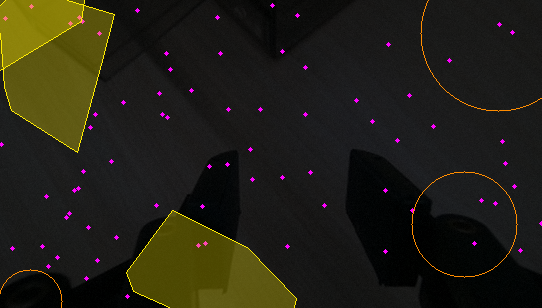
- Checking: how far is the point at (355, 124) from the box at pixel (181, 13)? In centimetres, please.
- 10.6 cm
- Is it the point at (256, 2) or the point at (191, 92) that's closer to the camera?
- The point at (256, 2)
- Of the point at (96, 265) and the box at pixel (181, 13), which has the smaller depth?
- The box at pixel (181, 13)
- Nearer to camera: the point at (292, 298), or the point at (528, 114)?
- The point at (292, 298)
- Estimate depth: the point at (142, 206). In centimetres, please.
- 16.1 cm
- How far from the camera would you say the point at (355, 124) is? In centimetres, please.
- 17.1 cm
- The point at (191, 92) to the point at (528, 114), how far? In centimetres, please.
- 19.1 cm
